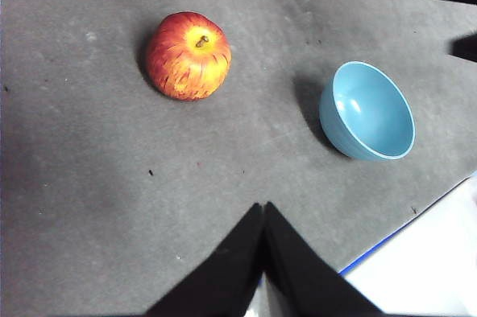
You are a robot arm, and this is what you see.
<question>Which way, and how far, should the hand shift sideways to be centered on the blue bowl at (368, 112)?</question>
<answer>It comes to 13.4 cm right.</answer>
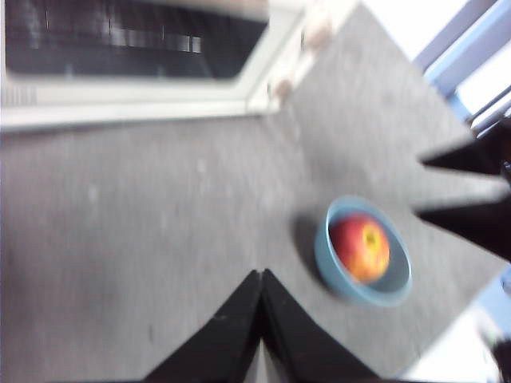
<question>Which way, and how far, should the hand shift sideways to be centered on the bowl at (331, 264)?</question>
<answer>It comes to 7.5 cm right.</answer>
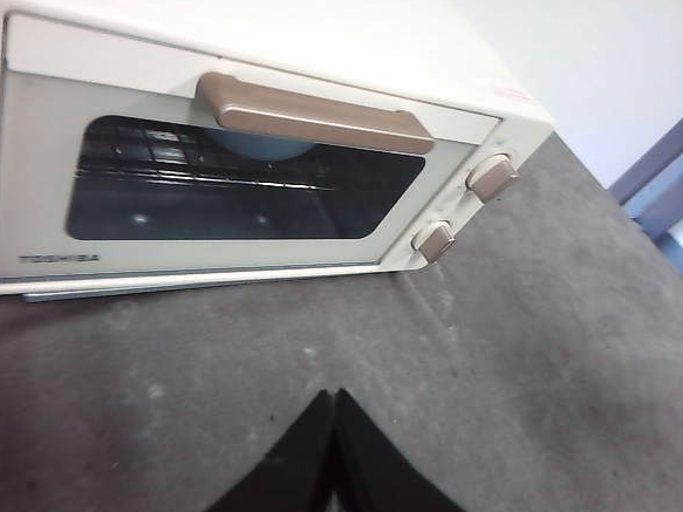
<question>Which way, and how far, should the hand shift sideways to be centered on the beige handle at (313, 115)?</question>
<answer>It comes to 1.1 cm left.</answer>
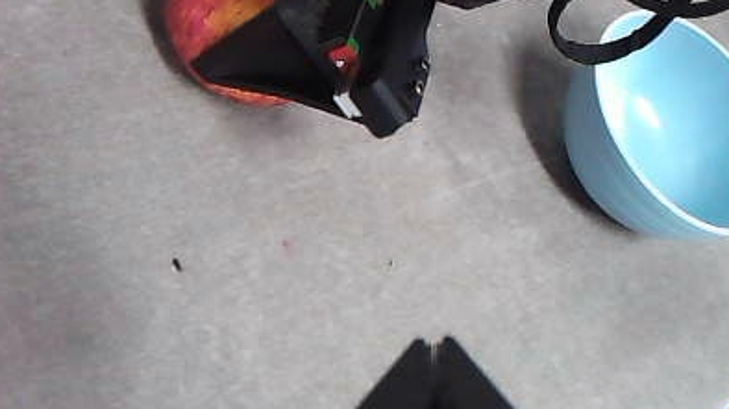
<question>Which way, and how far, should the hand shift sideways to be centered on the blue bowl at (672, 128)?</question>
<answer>It comes to 13.3 cm right.</answer>
